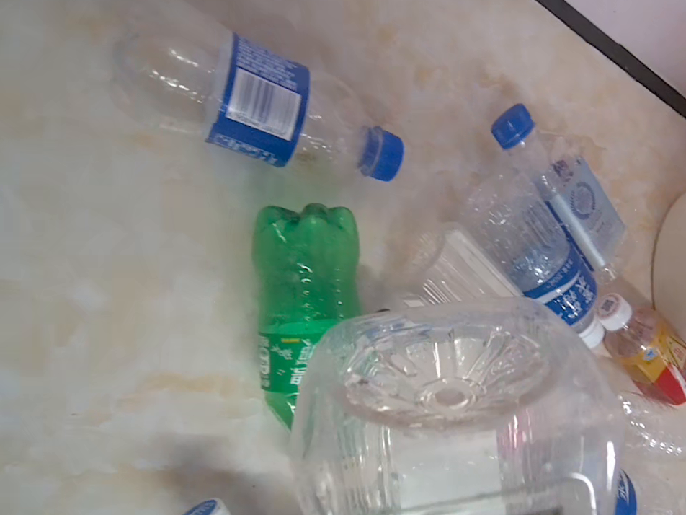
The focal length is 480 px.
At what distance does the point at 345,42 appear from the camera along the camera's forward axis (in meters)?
0.365

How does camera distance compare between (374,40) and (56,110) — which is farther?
(374,40)

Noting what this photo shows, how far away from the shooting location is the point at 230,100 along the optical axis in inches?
10.96

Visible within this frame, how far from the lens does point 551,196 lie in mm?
362

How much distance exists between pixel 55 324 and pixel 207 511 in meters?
0.120

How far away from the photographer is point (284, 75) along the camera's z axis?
28.9cm

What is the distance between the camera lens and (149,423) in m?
0.306

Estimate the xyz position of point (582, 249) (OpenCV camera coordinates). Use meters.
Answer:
(0.201, -0.008, 0.372)

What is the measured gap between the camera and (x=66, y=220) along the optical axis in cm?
30.3

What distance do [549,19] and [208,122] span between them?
334 millimetres

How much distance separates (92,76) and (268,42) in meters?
0.100

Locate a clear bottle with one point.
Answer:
(455,485)

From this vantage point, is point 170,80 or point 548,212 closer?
point 170,80

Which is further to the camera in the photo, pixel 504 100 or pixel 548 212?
pixel 504 100

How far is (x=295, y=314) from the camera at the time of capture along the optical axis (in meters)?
0.284

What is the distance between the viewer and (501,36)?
16.34 inches

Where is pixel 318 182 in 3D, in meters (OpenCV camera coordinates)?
(-0.012, -0.047, 0.350)

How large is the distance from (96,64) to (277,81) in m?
0.100
